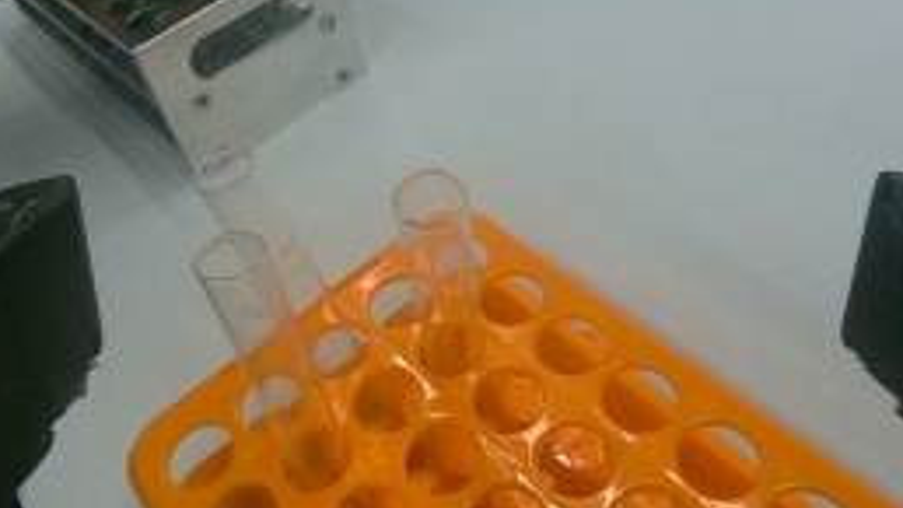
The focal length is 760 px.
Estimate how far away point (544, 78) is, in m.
0.35
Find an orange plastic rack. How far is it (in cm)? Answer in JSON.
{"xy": [572, 492], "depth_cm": 17.4}
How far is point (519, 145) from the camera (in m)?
0.33
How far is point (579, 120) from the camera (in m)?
0.33
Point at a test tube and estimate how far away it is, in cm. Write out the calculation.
Pixel: (239, 282)
Opposite edges: (245, 374), (302, 348)
Span in the image = sqrt((302 - 245)**2 + (374 - 348)**2) = 63 px
True span ~ 1.3 cm
Distance = focal length * true span / span in the image = 760 * 1.3 / 63 = 15.7 cm
